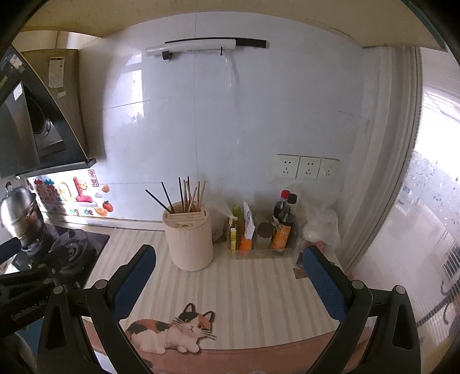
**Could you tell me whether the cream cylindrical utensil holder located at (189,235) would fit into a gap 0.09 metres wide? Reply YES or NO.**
NO

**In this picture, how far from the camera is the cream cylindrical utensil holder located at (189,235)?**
18.0 inches

